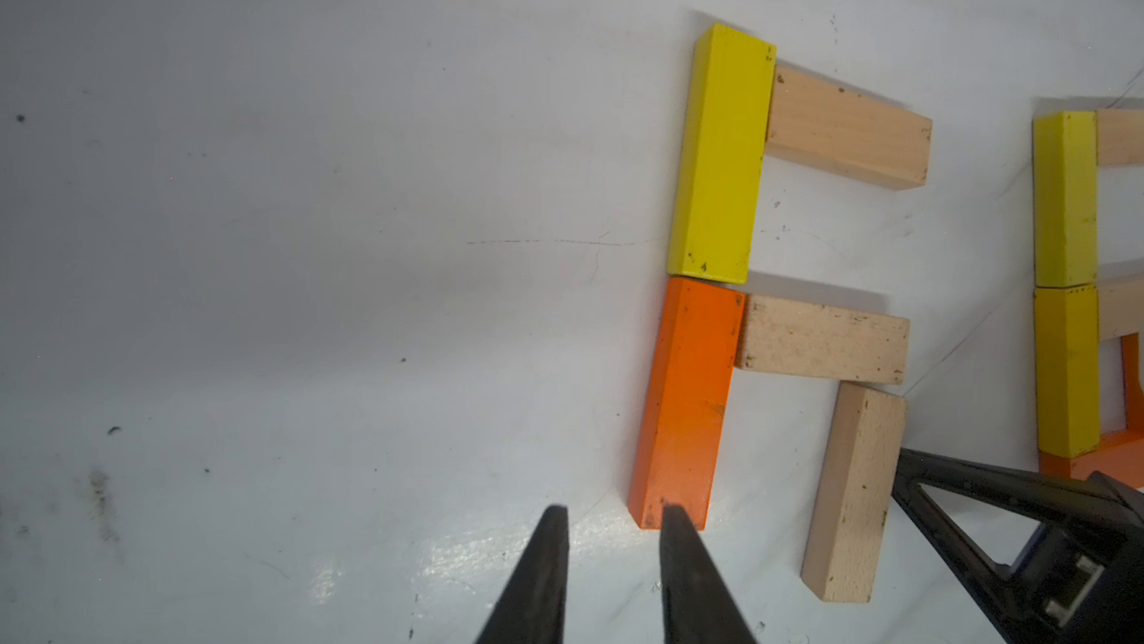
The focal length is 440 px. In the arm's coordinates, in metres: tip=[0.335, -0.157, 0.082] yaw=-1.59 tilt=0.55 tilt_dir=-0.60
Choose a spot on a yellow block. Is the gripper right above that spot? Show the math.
Yellow block: at (735, 59)
Spot straight below the gripper: (554, 428)
Error right in the picture ~ 0.066 m
Error up in the picture ~ 0.129 m
Picture right, in the arm's axes = (cos(yaw), sin(yaw)) = (cos(-1.59), sin(-1.59)) = (-0.019, -1.000)
Picture up, in the arm's axes = (-sin(yaw), cos(yaw)) = (1.000, -0.019)
Move = error right * picture right + error up * picture up = 0.066 * (-0.019, -1.000) + 0.129 * (1.000, -0.019) = (0.128, -0.068) m
Goal = tip + move = (0.335, -0.157) + (0.128, -0.068) = (0.463, -0.225) m
Distance to move = sqrt(0.128**2 + (-0.068)**2) = 0.145 m
Lined up (within 0.02 m)? 0.145 >= 0.02, so no
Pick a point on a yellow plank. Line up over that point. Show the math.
Yellow plank: at (1068, 372)
Spot straight below the gripper: (554, 428)
Error right in the picture ~ 0.281 m
Error up in the picture ~ 0.003 m
Picture right, in the arm's axes = (cos(yaw), sin(yaw)) = (cos(-1.59), sin(-1.59)) = (-0.019, -1.000)
Picture up, in the arm's axes = (-sin(yaw), cos(yaw)) = (1.000, -0.019)
Move = error right * picture right + error up * picture up = 0.281 * (-0.019, -1.000) + 0.003 * (1.000, -0.019) = (-0.002, -0.281) m
Goal = tip + move = (0.335, -0.157) + (-0.002, -0.281) = (0.333, -0.438) m
Distance to move = sqrt((-0.002)**2 + (-0.281)**2) = 0.281 m
Lined up before the move (within 0.02 m)? 0.281 >= 0.02, so no
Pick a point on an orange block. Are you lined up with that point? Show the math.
Orange block: at (701, 321)
Spot straight below the gripper: (554, 428)
Error right in the picture ~ 0.053 m
Error up in the picture ~ 0.037 m
Picture right, in the arm's axes = (cos(yaw), sin(yaw)) = (cos(-1.59), sin(-1.59)) = (-0.019, -1.000)
Picture up, in the arm's axes = (-sin(yaw), cos(yaw)) = (1.000, -0.019)
Move = error right * picture right + error up * picture up = 0.053 * (-0.019, -1.000) + 0.037 * (1.000, -0.019) = (0.036, -0.054) m
Goal = tip + move = (0.335, -0.157) + (0.036, -0.054) = (0.371, -0.211) m
Distance to move = sqrt(0.036**2 + (-0.054)**2) = 0.065 m
Lined up (within 0.02 m)? 0.065 >= 0.02, so no
